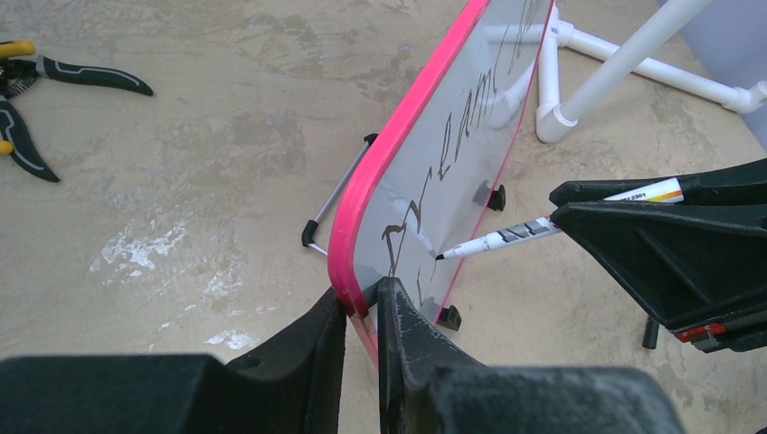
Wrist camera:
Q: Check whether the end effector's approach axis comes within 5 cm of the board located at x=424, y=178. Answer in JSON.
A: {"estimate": true}
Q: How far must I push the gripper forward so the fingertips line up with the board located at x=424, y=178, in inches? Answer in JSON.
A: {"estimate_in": 1.4}
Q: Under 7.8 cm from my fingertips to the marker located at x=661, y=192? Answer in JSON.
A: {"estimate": false}
